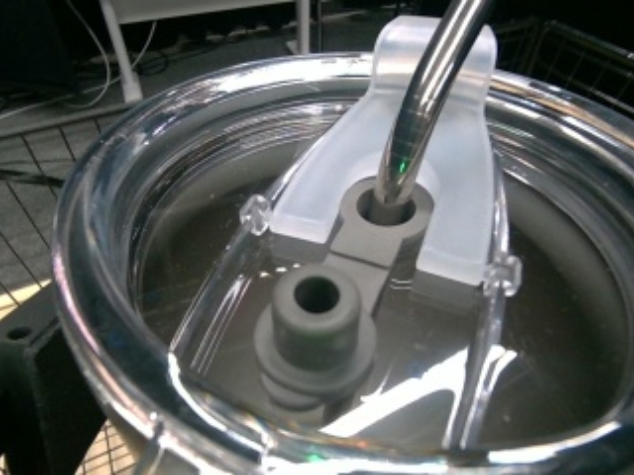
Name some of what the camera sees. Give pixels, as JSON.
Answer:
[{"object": "metal straw", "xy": [422, 97]}, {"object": "clear lid", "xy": [92, 246]}]

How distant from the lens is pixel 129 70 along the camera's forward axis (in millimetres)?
1653

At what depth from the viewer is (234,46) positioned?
202.5 cm

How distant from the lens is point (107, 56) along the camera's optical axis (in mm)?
1799

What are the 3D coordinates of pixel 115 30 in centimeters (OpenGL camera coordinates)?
(-75.5, 77.8, -159.8)

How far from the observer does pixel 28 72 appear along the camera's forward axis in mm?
1503

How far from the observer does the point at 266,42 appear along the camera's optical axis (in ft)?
6.777

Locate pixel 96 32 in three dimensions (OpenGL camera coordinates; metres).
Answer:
(-0.893, 0.829, -1.718)

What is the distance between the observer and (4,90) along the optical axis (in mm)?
1684

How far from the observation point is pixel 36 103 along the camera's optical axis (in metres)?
1.620

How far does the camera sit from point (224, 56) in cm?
194.8
